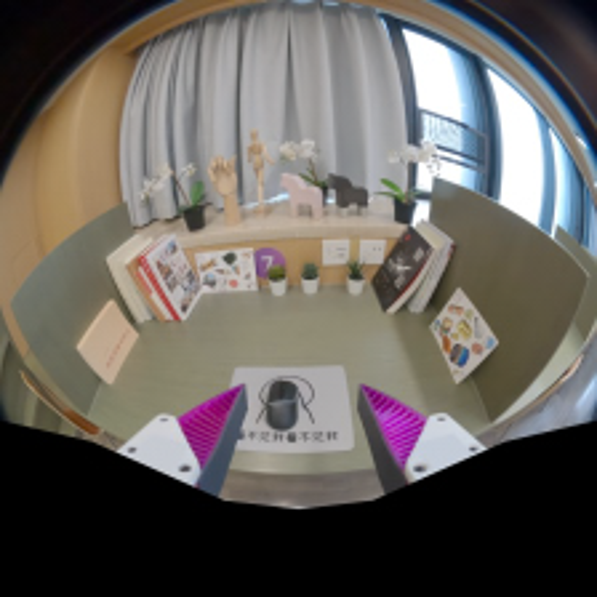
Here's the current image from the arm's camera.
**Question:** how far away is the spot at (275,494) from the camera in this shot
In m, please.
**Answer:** about 0.790 metres

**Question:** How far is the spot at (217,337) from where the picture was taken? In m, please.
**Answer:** about 0.613 metres

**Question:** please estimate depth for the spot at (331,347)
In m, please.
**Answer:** about 0.567 metres

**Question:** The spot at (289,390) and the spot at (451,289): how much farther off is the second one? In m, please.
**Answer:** about 0.110 metres

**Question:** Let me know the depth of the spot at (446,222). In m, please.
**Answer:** about 0.541 metres

